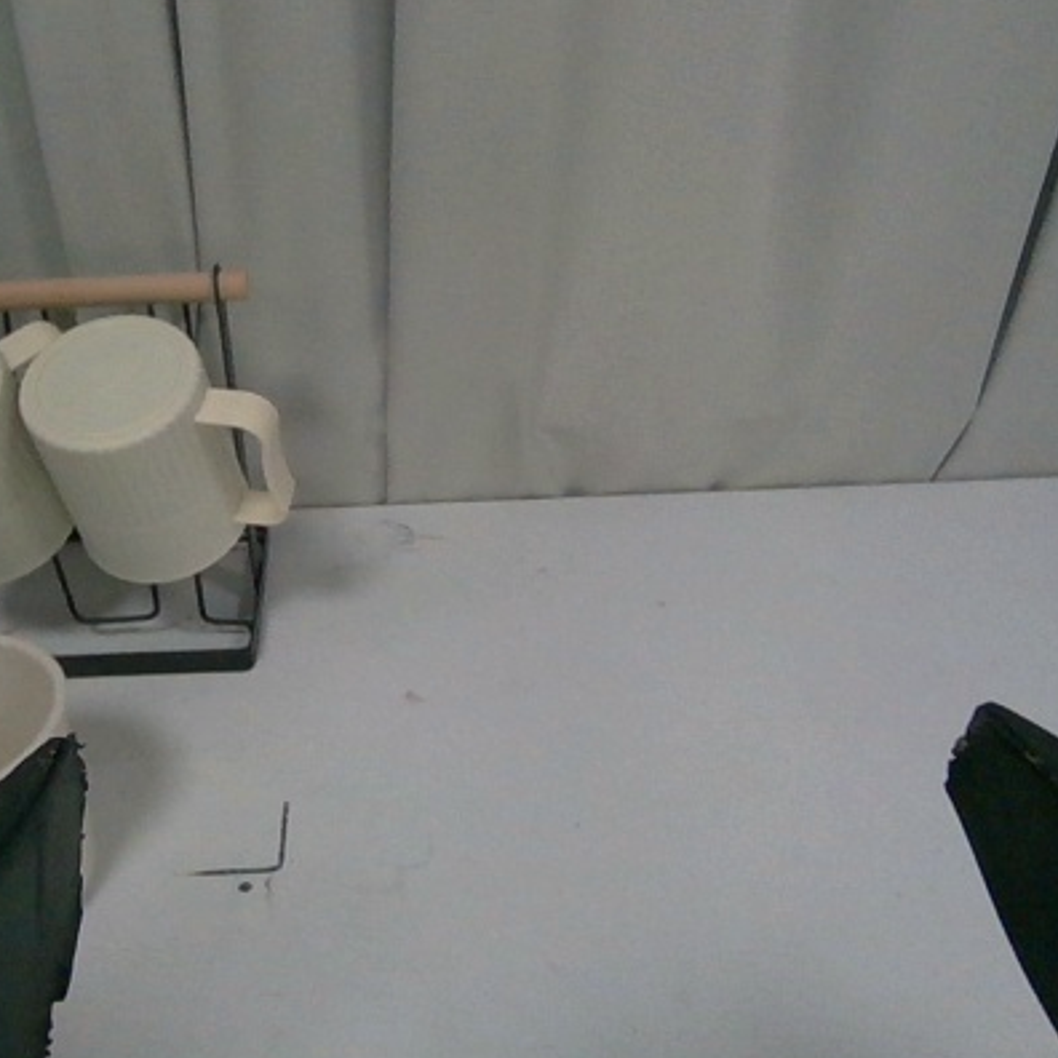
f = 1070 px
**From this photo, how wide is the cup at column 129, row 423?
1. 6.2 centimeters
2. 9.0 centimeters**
2

